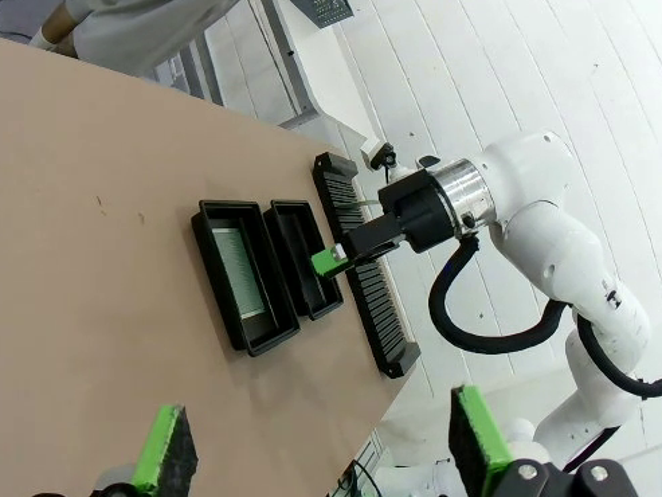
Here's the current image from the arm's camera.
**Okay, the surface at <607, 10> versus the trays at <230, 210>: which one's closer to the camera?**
The trays at <230, 210>.

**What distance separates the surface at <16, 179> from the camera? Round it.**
0.35 m.

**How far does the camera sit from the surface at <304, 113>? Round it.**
1.48 m.

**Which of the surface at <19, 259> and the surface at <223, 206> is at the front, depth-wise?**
The surface at <19, 259>.

